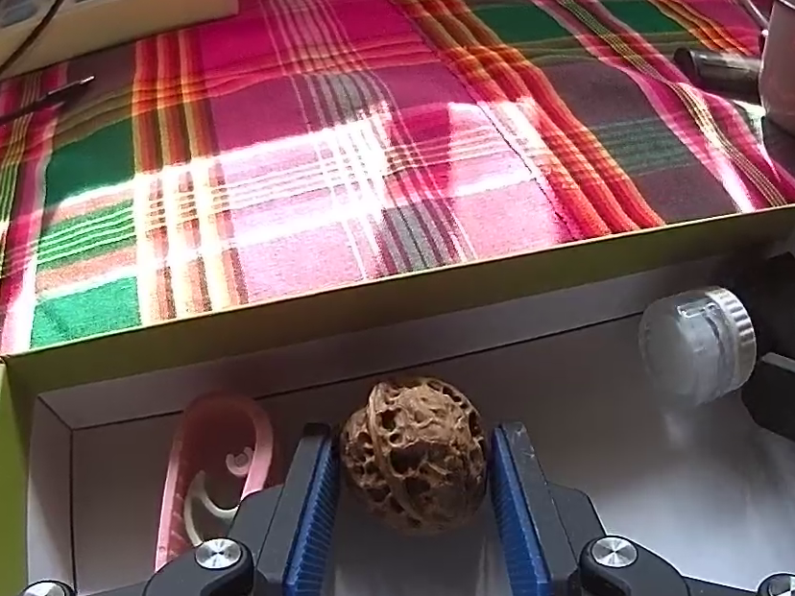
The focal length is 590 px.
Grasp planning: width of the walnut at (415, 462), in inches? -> I'd estimate 1.0 in.
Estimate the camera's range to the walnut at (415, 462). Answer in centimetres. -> Depth: 10.3 cm.
